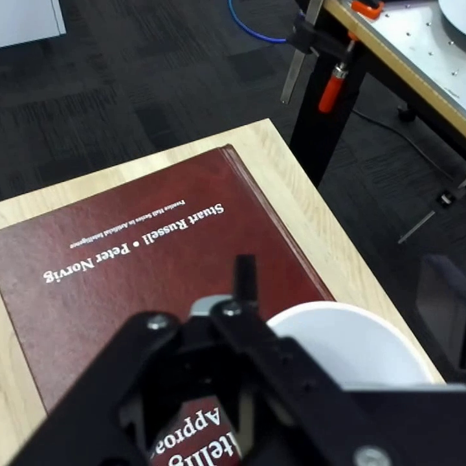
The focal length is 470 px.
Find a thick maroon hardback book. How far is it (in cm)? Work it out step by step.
Pixel: (129, 253)
Endpoints: (13, 324), (279, 219)
Span in pixels = √((279 − 13)² + (324 − 219)²) = 286 px
True span ≈ 19.3 cm
Depth = focal length × true span ÷ span in pixels = 470 × 19.3 ÷ 286 = 31.7 cm
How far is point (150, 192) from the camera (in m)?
0.356
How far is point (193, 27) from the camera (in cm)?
176.1
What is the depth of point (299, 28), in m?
0.686
